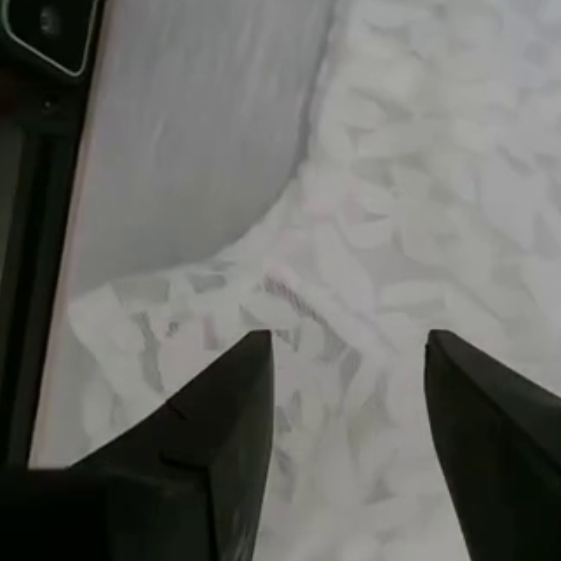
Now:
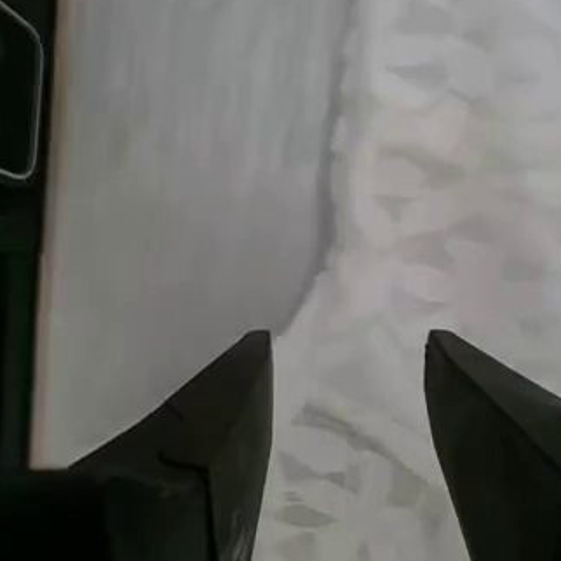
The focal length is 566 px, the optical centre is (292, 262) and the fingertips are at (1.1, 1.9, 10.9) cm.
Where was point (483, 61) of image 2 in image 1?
[440, 30]
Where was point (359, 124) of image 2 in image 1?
[336, 66]
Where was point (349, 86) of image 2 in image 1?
[334, 35]
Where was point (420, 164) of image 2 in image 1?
[381, 105]
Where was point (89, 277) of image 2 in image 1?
[116, 164]
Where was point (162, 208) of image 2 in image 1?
[179, 115]
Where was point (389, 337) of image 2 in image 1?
[338, 234]
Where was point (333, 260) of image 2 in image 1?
[302, 170]
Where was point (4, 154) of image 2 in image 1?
[64, 53]
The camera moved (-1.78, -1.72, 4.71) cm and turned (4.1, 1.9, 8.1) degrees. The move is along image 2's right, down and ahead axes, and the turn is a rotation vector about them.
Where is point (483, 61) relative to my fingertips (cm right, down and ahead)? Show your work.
Match in image 1: (440, 30)
Lens distortion: small
With the camera's turn undone = (440, 30) rotated by (-4.1, -1.9, -8.1) degrees = (386, 61)
Disparity in x = 386 - 483 = -97 px
Pixels from centre = 386 - 292 = 94 px
Depth = (focal length * move right - pixels from centre * move ahead) / disparity = (566 * (-1.78) - 94 * 4.71) / (-97) = (-1007.48 - 442.74) / (-97) = -1450.22 / (-97) = 15.0 cm
Right of the camera = (x - centre x) * depth / focal length = (483 - 292) * 15.0 / 566 = 5.1 cm
Down from the camera = (y - centre y) * depth / focal length = (61 - 262) * 15.0 / 566 = -5.3 cm
Offset = (right, down, depth) - fingertips = (5.1, -5.3, 15.0) - (1.1, 1.9, 10.9) = (4.0, -7.2, 4.1) cm
Between the fingers? no
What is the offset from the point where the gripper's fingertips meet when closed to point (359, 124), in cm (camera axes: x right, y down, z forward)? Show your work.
Match in image 1: (336, 66)
Lens distortion: small
With the camera's turn undone = (336, 66) rotated by (-4.1, -1.9, -8.1) degrees = (292, 108)
Disparity in x = 292 - 359 = -67 px
Pixels from centre = 292 - 292 = 0 px
Depth = (focal length * move right - pixels from centre * move ahead) / disparity = (566 * (-1.78) - 0 * 4.71) / (-67) = (-1007.48 - 0) / (-67) = -1007.48 / (-67) = 15.0 cm
Right of the camera = (x - centre x) * depth / focal length = (359 - 292) * 15.0 / 566 = 1.8 cm
Down from the camera = (y - centre y) * depth / focal length = (124 - 262) * 15.0 / 566 = -3.7 cm
Offset = (right, down, depth) - fingertips = (1.8, -3.7, 15.0) - (1.1, 1.9, 10.9) = (0.7, -5.6, 4.1) cm
Between the fingers? no
